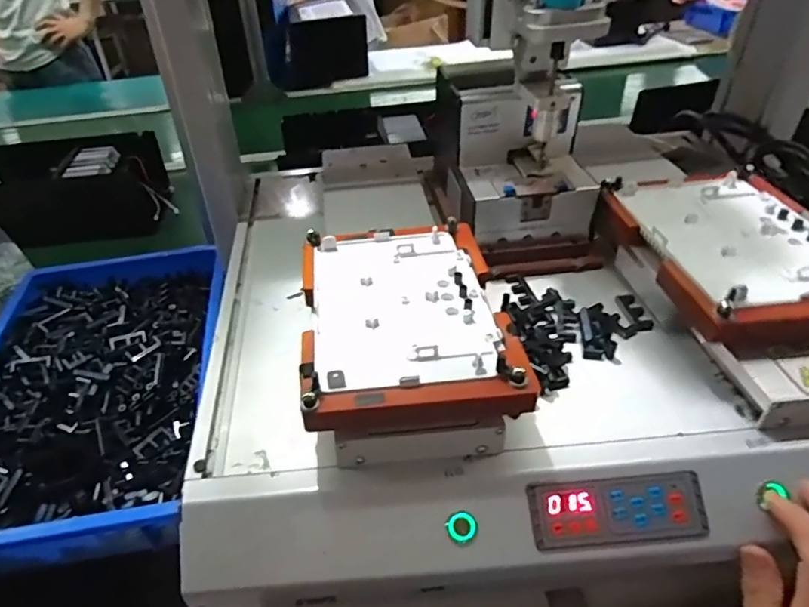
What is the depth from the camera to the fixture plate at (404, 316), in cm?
43.7
